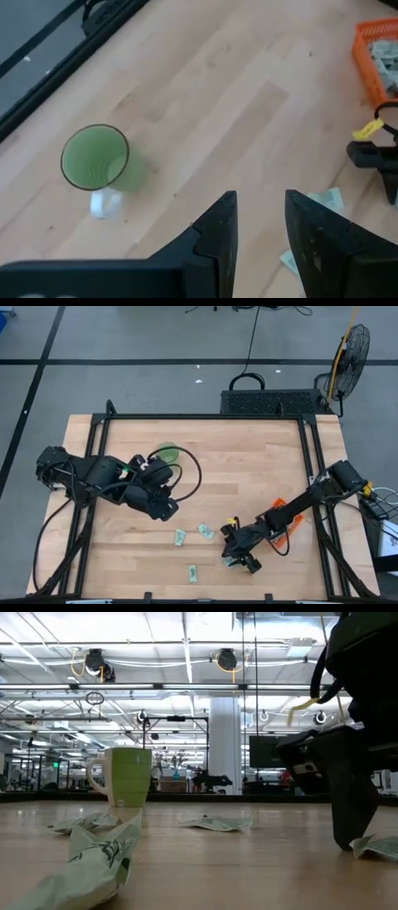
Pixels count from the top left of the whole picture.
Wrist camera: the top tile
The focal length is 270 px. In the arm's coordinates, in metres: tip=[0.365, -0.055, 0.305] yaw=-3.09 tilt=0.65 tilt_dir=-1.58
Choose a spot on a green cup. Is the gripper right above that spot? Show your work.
Green cup: at (96, 157)
Going straight down, the gripper lands at: (233, 226)
Gap right in the picture ≈ -0.199 m
Gap up in the picture ≈ 0.093 m
Picture right, in the arm's axes = (cos(yaw), sin(yaw)) = (cos(-3.09), sin(-3.09)) = (-0.999, -0.052)
Picture up, in the arm's axes = (-sin(yaw), cos(yaw)) = (0.052, -0.999)
Move = gap right × picture right + gap up × picture up = -0.199 × (-0.999, -0.052) + 0.093 × (0.052, -0.999) = (0.204, -0.083) m
Goal = tip + move = (0.365, -0.055) + (0.204, -0.083) = (0.569, -0.138) m
Length of the move = √(0.204² + (-0.083)²) = 0.220 m
Lined up (within 0.02 m)? 0.220 ≥ 0.02, so no
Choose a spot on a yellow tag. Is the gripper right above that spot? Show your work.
Yellow tag: at (367, 131)
Going straight down, the gripper lands at: (233, 226)
Gap right in the picture ≈ 0.199 m
Gap up in the picture ≈ 0.132 m
Picture right, in the arm's axes = (cos(yaw), sin(yaw)) = (cos(-3.09), sin(-3.09)) = (-0.999, -0.052)
Picture up, in the arm's axes = (-sin(yaw), cos(yaw)) = (0.052, -0.999)
Move = gap right × picture right + gap up × picture up = 0.199 × (-0.999, -0.052) + 0.132 × (0.052, -0.999) = (-0.192, -0.142) m
Goal = tip + move = (0.365, -0.055) + (-0.192, -0.142) = (0.173, -0.197) m
Length of the move = √((-0.192)² + (-0.142)²) = 0.239 m
Lined up (within 0.02 m)? 0.239 ≥ 0.02, so no
